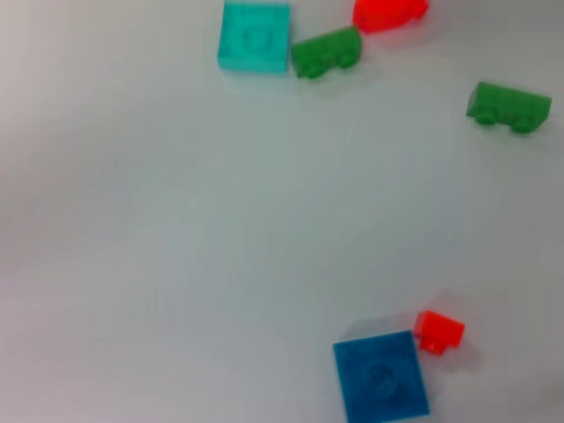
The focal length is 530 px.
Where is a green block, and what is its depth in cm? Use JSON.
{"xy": [494, 103], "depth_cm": 23.4}
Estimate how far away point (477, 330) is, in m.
0.221
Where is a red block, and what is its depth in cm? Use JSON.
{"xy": [439, 332], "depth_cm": 20.9}
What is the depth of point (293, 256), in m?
0.232
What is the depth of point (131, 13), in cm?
26.7
